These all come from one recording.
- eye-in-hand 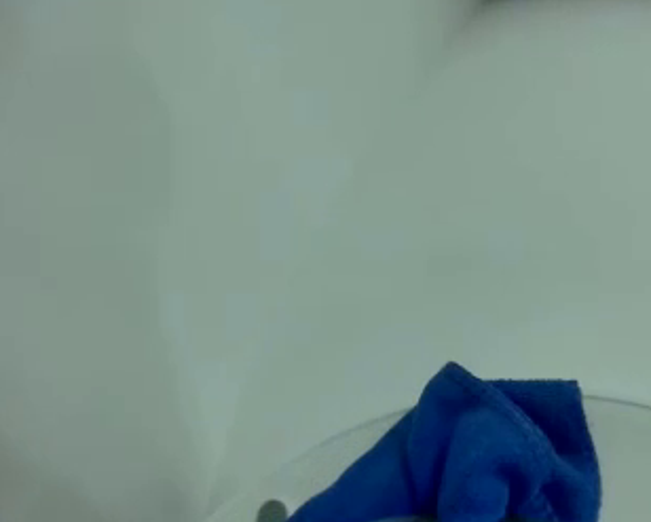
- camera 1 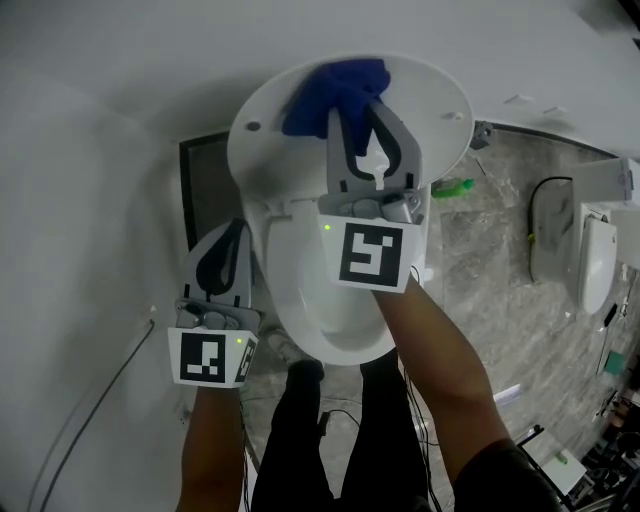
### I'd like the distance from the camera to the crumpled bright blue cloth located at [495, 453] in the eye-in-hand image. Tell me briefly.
Close to 0.064 meters.

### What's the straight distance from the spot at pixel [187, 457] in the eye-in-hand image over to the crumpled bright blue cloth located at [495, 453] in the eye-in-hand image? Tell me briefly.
I get 0.604 meters.

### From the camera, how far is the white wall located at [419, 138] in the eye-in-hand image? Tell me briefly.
It's about 0.718 meters away.

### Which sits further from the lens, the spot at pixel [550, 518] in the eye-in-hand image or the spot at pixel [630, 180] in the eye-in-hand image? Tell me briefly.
The spot at pixel [630, 180] in the eye-in-hand image is the farther one.

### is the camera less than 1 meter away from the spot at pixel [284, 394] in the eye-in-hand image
Yes

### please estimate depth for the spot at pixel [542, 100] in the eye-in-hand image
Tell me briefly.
Maybe 0.577 meters.

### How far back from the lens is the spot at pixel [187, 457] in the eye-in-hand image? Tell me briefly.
About 0.516 meters from the camera.

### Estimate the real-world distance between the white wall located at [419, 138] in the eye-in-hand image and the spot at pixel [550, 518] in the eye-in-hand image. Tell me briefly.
It comes to 0.764 meters.

